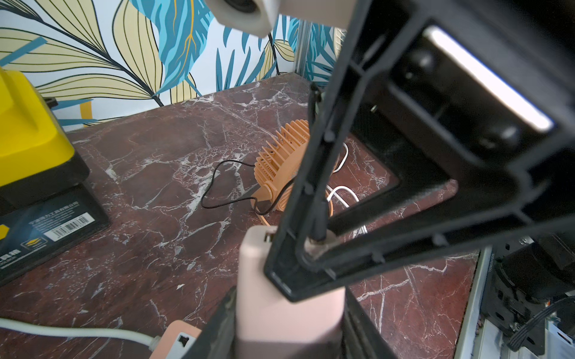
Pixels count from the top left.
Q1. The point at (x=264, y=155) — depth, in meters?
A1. 0.294 m

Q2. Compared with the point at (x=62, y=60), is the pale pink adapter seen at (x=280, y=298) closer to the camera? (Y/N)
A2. Y

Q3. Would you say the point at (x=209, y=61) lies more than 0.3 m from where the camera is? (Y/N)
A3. Y

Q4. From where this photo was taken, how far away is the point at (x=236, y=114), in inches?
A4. 21.3 in

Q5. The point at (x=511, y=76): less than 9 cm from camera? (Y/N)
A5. Y

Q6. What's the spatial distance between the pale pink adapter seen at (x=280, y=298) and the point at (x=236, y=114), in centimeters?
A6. 53.0 cm

